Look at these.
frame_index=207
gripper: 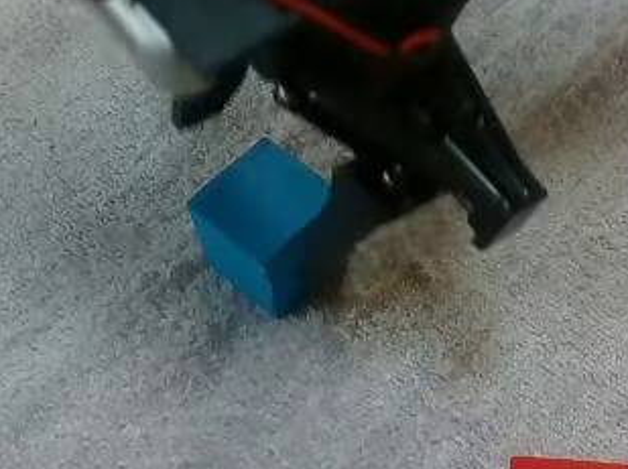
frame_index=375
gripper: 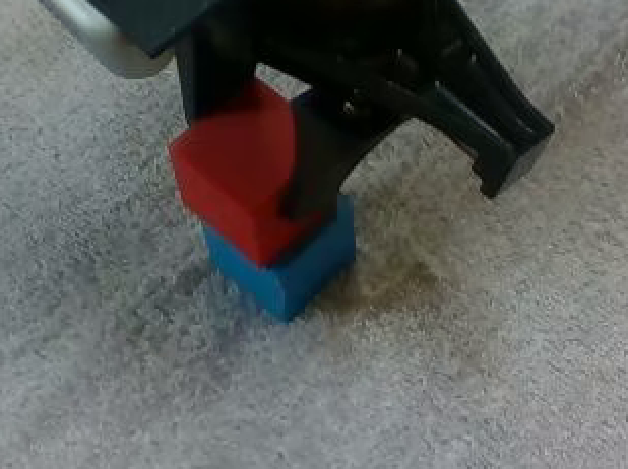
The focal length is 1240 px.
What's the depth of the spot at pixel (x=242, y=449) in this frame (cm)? Approximately 42.5 cm.
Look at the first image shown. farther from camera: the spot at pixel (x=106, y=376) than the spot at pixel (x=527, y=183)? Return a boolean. True
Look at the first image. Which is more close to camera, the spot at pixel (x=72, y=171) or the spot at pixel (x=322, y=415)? The spot at pixel (x=322, y=415).
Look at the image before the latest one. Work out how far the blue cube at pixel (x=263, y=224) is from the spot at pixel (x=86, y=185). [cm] Approximately 10.4 cm.
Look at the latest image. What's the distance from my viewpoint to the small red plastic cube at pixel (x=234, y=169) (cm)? Approximately 37.4 cm.
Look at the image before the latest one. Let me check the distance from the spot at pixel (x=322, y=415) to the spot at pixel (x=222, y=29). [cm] Approximately 17.8 cm.
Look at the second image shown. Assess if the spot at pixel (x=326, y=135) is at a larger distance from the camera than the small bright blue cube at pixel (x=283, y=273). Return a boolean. False
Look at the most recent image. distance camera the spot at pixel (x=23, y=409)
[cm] Approximately 44.6 cm.
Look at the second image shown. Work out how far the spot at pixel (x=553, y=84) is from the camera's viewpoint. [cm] Approximately 49.2 cm.
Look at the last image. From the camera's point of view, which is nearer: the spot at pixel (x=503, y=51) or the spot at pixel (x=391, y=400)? The spot at pixel (x=391, y=400).
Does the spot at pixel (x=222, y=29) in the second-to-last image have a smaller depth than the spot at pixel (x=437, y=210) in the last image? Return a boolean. True
